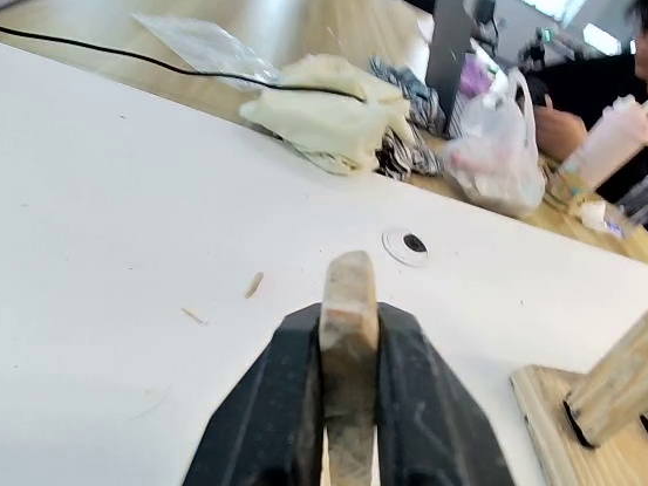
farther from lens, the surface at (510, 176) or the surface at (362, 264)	the surface at (510, 176)
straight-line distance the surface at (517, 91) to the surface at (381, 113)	10.4 inches
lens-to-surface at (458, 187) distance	21.7 inches
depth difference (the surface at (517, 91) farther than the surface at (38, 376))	14.3 inches
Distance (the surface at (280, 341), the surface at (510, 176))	21.3 inches
